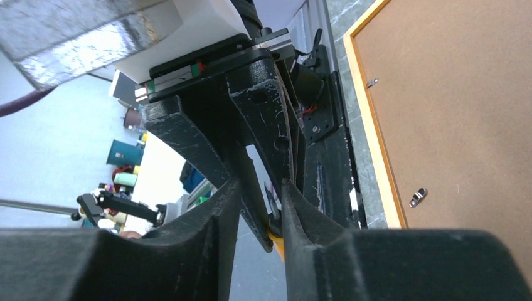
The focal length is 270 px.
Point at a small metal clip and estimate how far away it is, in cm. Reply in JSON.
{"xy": [420, 194], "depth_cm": 27.0}
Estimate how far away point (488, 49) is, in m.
0.253
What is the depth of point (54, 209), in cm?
194.8
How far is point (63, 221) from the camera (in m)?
1.971
